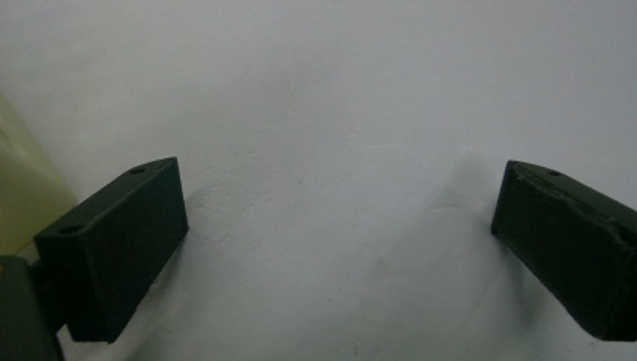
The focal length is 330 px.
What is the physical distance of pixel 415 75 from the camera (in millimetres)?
122

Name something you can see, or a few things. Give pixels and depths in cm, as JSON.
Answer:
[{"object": "basket wall", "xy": [18, 188], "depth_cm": 7.8}]

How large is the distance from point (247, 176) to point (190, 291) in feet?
0.121

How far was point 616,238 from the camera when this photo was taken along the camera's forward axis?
0.055 m

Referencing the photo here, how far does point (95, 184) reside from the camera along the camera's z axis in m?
0.102

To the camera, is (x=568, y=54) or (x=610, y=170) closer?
(x=610, y=170)

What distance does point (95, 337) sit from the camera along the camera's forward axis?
61 mm

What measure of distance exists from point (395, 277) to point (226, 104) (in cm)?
8.0

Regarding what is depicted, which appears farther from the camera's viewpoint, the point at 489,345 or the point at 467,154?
the point at 467,154

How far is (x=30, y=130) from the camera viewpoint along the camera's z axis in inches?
4.30

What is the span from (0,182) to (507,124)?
14.6 cm

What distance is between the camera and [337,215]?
0.099 metres

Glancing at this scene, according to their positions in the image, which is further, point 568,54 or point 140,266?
point 568,54

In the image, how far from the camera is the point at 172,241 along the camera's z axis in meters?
0.082

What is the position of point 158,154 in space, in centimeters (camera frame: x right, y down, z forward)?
(-5.3, -0.9, 10.7)

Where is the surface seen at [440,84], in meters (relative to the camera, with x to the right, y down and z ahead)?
(0.046, -0.036, 0.121)

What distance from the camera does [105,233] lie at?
60mm

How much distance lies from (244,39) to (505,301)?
0.126m
